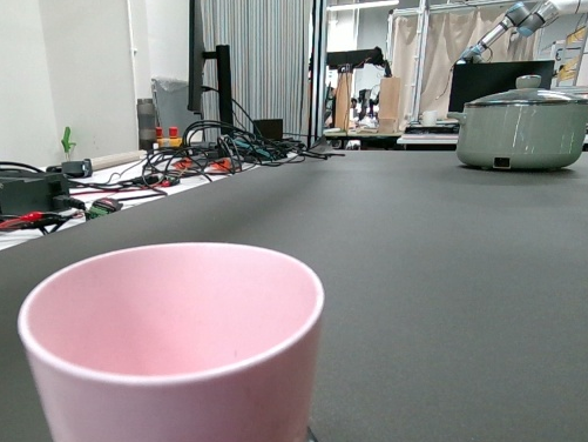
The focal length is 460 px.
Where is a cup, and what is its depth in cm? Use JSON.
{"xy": [171, 353], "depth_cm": 14.7}
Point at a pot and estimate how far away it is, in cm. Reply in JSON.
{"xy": [529, 127], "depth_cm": 91.5}
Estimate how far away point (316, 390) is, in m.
0.213
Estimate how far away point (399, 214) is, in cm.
57.9
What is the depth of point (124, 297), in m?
0.137
